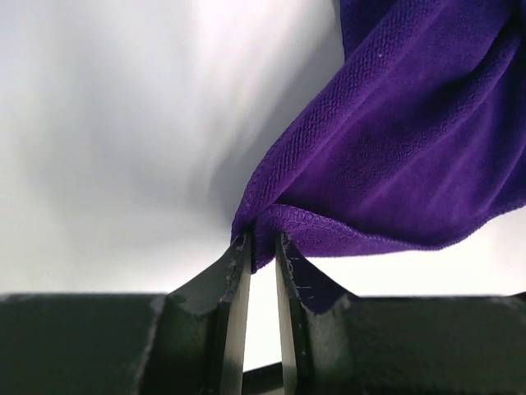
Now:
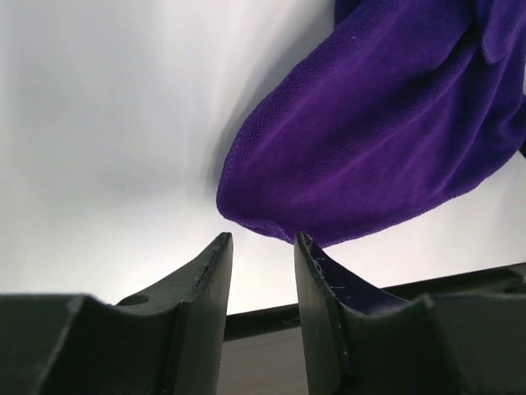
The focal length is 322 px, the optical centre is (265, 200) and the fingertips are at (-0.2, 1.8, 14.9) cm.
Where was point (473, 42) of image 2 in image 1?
[516, 34]
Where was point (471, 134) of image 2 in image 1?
[520, 140]
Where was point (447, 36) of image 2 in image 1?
[486, 28]
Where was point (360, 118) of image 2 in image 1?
[381, 140]
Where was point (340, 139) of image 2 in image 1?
[357, 166]
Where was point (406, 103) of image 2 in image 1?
[436, 117]
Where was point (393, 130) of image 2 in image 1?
[420, 150]
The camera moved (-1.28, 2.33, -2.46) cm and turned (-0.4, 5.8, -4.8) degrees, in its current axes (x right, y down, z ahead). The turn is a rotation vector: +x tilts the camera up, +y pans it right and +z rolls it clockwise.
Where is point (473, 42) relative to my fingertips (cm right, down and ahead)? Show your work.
Match in image 1: (516, 34)
Lens distortion: small
With the camera's turn undone = (516, 34) rotated by (0.4, -5.8, 4.8) degrees = (480, 62)
Disparity in y = 62 - 42 = 20 px
Pixels from centre = 62 - 200 = -138 px
Depth = (focal length * move down - pixels from centre * move ahead) / disparity = (322 * 2.33 - (-138) * (-2.46)) / 20 = (750.26 - 339.48) / 20 = 410.78 / 20 = 20.5 cm
Right of the camera ~ 13.4 cm
Down from the camera ~ -10.2 cm
Offset = (right, down, depth) - fingertips = (13.4, -10.2, 20.5) - (-0.2, 1.8, 14.9) = (13.6, -12.0, 5.6) cm
Would the fingertips close on that exact spot? no
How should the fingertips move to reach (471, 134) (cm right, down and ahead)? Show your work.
Match in image 1: (520, 140)
Lens distortion: small
With the camera's turn undone = (520, 140) rotated by (0.4, -5.8, 4.8) degrees = (475, 161)
Disparity in y = 161 - 134 = 27 px
Pixels from centre = 161 - 200 = -39 px
Depth = (focal length * move down - pixels from centre * move ahead) / disparity = (322 * 2.33 - (-39) * (-2.46)) / 27 = (750.26 - 95.94) / 27 = 654.32 / 27 = 24.2 cm
Right of the camera = (x - centre x) * depth / focal length = (471 - 265) * 24.2 / 322 = 15.5 cm
Down from the camera = (y - centre y) * depth / focal length = (134 - 200) * 24.2 / 322 = -5.0 cm
Offset = (right, down, depth) - fingertips = (15.5, -5.0, 24.2) - (-0.2, 1.8, 14.9) = (15.7, -6.8, 9.3) cm
Would the fingertips close on that exact spot? no
